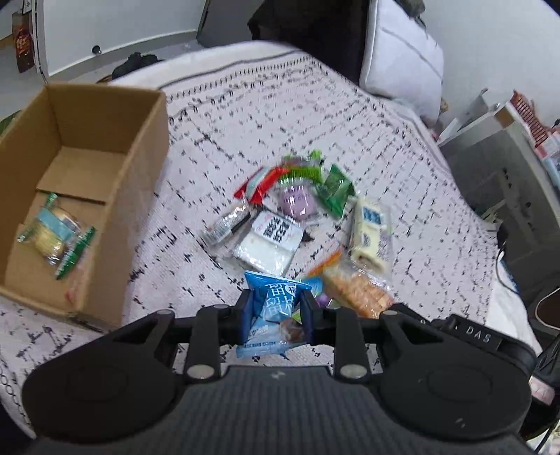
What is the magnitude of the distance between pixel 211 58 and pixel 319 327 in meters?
0.45

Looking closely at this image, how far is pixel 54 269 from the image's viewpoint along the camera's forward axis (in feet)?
0.53

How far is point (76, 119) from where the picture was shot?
192mm

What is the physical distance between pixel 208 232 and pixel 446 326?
0.21 metres

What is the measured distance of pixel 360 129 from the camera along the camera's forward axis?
41.6 cm

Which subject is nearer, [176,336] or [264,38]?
[176,336]

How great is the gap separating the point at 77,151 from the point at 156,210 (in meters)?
0.13

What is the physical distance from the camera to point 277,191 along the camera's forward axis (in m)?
0.29

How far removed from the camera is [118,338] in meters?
0.07

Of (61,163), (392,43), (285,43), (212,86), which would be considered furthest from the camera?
(285,43)

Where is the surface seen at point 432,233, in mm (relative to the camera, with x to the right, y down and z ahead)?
(241, -1, 355)

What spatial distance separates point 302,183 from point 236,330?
0.733 ft

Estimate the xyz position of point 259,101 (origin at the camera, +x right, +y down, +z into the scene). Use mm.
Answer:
(-27, -197, 351)

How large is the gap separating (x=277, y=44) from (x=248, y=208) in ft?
1.49

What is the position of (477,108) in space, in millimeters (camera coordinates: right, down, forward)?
(671, -422, 603)

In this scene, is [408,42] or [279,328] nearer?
[279,328]

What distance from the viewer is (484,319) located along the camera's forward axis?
327mm

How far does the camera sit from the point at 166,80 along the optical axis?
0.31 metres

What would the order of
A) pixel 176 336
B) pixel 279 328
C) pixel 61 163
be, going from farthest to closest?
pixel 61 163
pixel 279 328
pixel 176 336

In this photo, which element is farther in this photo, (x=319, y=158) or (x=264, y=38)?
(x=264, y=38)

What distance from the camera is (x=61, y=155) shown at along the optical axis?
21.3cm

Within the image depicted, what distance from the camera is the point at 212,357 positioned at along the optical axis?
6.7cm

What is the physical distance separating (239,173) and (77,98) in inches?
8.00
